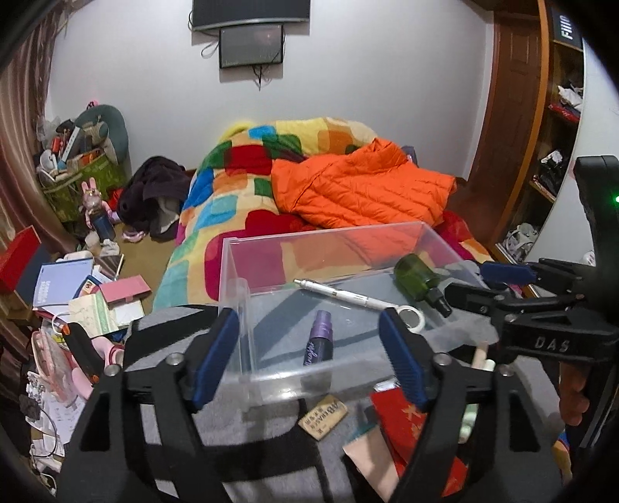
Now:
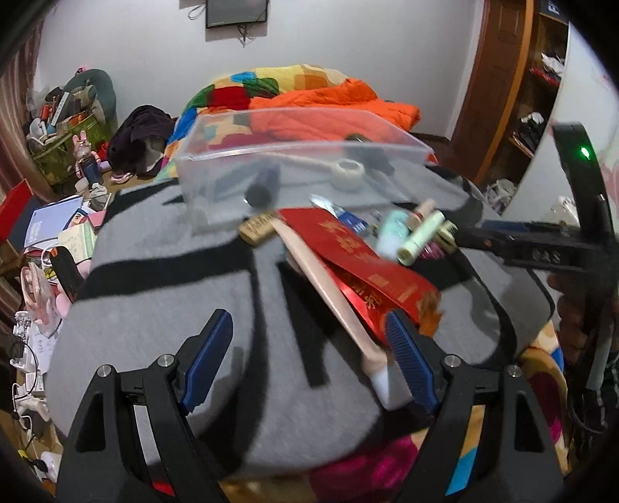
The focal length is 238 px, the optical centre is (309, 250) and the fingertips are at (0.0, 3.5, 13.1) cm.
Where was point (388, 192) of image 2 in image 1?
[445, 338]
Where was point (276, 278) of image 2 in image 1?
[343, 473]
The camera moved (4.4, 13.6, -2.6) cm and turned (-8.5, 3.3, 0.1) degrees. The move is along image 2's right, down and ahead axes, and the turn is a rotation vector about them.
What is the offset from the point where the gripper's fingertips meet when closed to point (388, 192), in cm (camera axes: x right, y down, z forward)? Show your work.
In image 1: (445, 338)
Lens distortion: too large to triangulate
Depth by eye: about 25.3 cm
Right of the camera: about 8.9 cm
Down from the camera: about -6.5 cm
Offset = (right, down, depth) - fingertips = (8.9, -6.5, 25.3) - (0.0, 3.5, 13.1) = (8.9, -10.0, 12.2) cm
Would closing now pinch that exact spot? no
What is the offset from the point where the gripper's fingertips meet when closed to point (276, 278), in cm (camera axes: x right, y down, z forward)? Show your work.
In image 1: (343, 473)
Lens distortion: too large to triangulate
Depth by eye: about 17.7 cm
Right of the camera = (x - centre x) * depth / focal length = (276 - 309) * 17.7 / 238 = -2.5 cm
Down from the camera = (y - centre y) * depth / focal length = (278 - 250) * 17.7 / 238 = 2.1 cm
Offset = (right, down, depth) - fingertips = (-2.5, 2.1, 17.7) - (0.0, 3.5, 13.1) = (-2.5, -1.4, 4.6) cm
Would closing now pinch that exact spot? no
